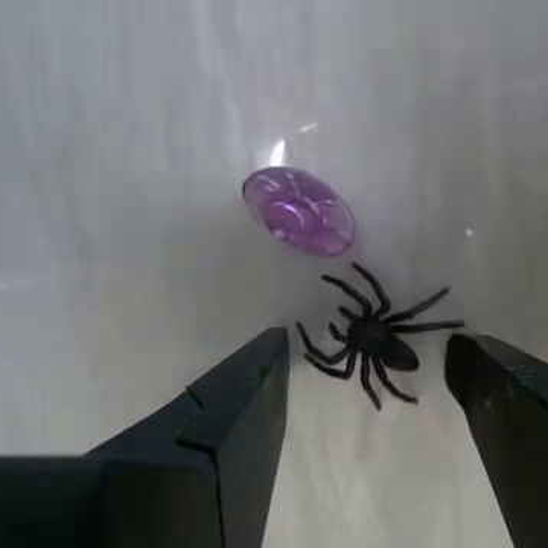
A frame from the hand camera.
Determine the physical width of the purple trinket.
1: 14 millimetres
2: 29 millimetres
1
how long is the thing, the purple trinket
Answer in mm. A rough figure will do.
24 millimetres
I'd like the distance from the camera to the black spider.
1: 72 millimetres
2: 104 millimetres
2
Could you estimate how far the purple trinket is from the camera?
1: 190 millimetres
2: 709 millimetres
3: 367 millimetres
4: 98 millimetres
4
